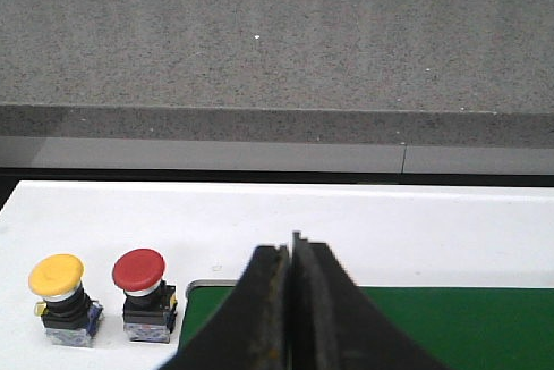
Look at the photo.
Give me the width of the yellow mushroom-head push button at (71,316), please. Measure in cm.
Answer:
3.8 centimeters.
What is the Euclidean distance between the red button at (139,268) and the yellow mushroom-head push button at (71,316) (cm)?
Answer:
6.9 centimeters.
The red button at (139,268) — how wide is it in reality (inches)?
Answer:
1.5 inches.
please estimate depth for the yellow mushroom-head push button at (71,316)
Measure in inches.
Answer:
16.9 inches.
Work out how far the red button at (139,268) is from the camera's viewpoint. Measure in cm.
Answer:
41.6 centimeters.
